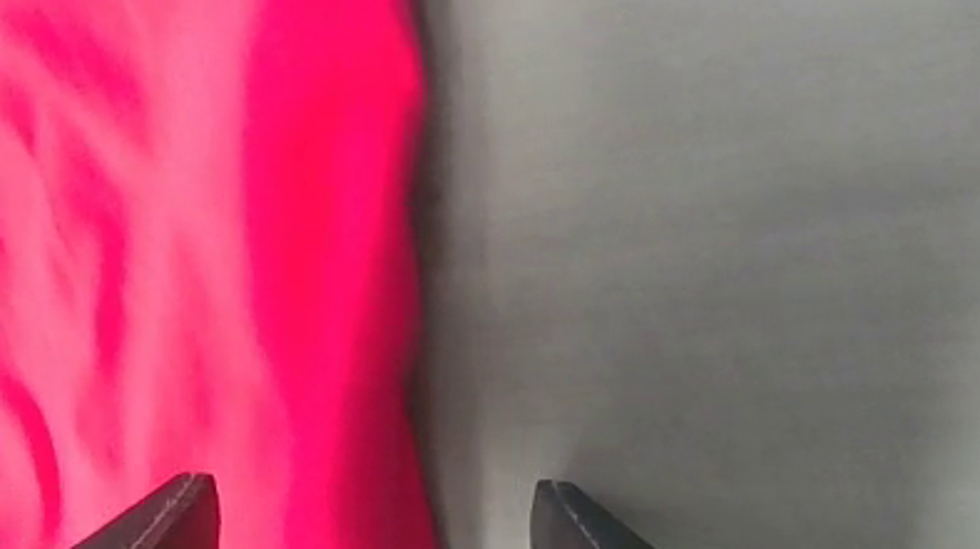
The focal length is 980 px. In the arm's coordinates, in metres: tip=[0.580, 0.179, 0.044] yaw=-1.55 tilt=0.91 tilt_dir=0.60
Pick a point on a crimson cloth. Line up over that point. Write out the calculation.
Crimson cloth: at (70, 80)
Spot straight below the gripper: (423, 481)
Offset right in the picture ~ -0.083 m
Offset up in the picture ~ 0.071 m
Picture right, in the arm's axes = (cos(yaw), sin(yaw)) = (cos(-1.55), sin(-1.55)) = (0.021, -1.000)
Picture up, in the arm's axes = (-sin(yaw), cos(yaw)) = (1.000, 0.021)
Move = offset right * picture right + offset up * picture up = -0.083 * (0.021, -1.000) + 0.071 * (1.000, 0.021) = (0.069, 0.084) m
Target = tip + move = (0.580, 0.179) + (0.069, 0.084) = (0.649, 0.263) m
Distance to move = sqrt(0.069**2 + 0.084**2) = 0.109 m
Already lined up (within 0.02 m)? 0.109 >= 0.02, so no
